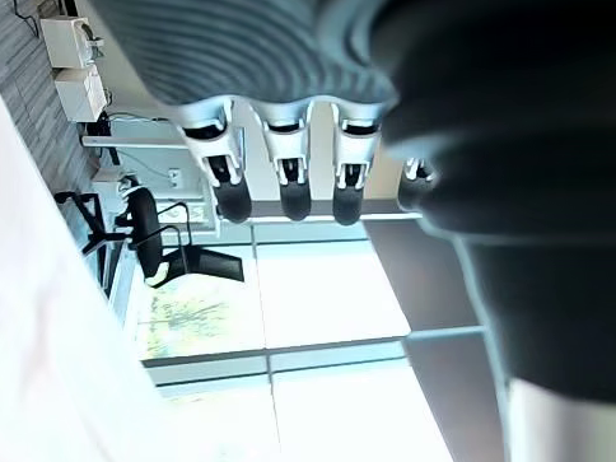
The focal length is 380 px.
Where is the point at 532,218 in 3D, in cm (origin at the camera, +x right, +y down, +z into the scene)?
(3.2, -0.2, 5.6)

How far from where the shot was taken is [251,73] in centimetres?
8.1

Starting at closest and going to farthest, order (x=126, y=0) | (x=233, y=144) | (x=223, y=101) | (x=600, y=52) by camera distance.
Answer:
(x=600, y=52) → (x=126, y=0) → (x=223, y=101) → (x=233, y=144)

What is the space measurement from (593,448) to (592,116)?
0.177ft

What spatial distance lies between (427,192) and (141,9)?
5.8 centimetres

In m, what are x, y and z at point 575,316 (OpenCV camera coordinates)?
(0.041, 0.013, 0.058)

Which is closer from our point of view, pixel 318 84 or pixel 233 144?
pixel 318 84

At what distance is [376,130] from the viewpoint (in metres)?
0.134

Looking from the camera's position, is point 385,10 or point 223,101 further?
point 223,101

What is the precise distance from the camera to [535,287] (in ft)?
0.196

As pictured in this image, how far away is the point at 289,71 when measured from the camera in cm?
8.0

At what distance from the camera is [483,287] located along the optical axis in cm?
6.6

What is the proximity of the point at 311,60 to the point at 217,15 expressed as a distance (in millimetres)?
18

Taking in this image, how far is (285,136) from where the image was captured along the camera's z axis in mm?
149

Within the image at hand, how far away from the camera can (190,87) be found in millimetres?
86

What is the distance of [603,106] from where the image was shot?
0.050 metres
